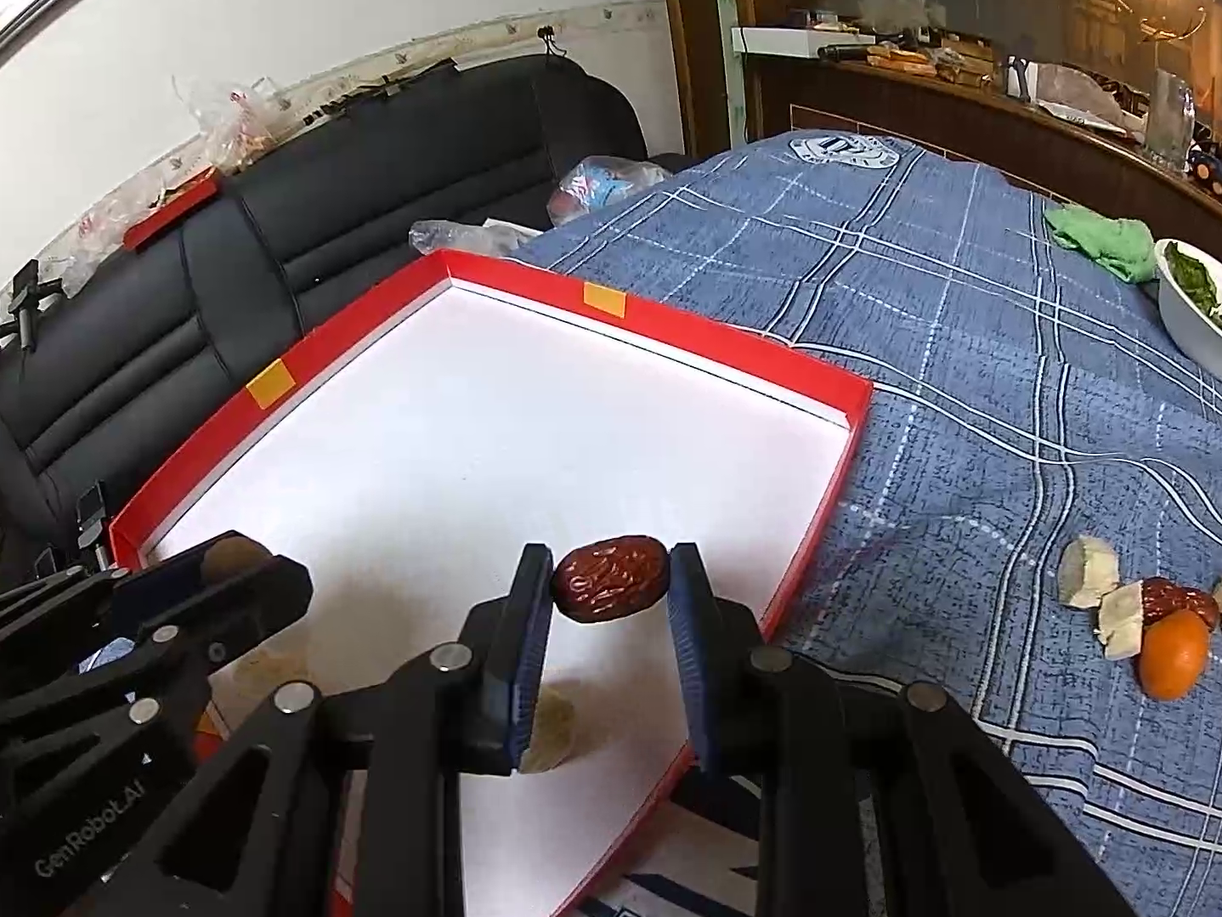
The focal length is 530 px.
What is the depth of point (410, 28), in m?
0.843
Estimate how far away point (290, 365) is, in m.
0.229
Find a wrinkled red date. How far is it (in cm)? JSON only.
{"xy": [610, 590], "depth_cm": 10.4}
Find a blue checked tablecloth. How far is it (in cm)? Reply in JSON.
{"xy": [953, 295], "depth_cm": 25.2}
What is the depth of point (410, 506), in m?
0.188
